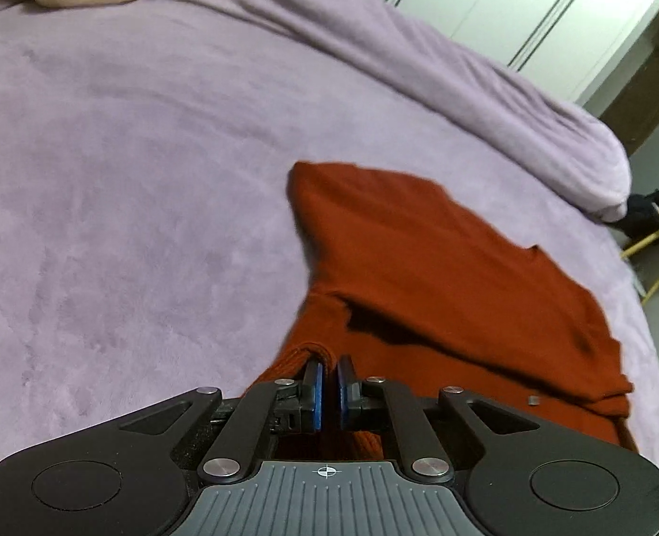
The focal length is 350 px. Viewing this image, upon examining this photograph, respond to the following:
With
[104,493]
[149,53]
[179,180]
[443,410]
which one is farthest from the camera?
[149,53]

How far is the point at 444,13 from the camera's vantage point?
154.3 centimetres

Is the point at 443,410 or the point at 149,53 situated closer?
the point at 443,410

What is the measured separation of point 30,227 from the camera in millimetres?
163

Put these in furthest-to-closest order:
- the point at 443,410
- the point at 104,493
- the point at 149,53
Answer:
the point at 149,53 → the point at 443,410 → the point at 104,493

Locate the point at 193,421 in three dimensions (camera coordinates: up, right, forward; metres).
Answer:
(-0.036, -0.032, 0.074)

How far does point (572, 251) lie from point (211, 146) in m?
0.598

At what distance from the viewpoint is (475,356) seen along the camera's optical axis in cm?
23.6

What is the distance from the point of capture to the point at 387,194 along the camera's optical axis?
33.4 centimetres

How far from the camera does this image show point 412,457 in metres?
0.062

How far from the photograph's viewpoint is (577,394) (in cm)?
27.0

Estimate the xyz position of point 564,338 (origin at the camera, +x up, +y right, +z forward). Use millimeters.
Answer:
(-77, 264, 326)

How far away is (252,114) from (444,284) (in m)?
0.258

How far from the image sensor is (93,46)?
1.050 feet

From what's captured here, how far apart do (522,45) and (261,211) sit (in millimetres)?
2110

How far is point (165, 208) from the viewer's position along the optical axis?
22.3 centimetres

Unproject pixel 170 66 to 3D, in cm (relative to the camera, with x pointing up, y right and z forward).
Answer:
(24.7, -19.1, 34.9)

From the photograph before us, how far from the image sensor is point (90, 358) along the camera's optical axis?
144 millimetres

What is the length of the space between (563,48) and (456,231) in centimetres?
205.0

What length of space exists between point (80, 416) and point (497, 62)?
1.157m

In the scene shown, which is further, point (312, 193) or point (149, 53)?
point (149, 53)

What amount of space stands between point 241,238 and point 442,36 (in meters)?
0.835

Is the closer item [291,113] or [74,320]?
[74,320]
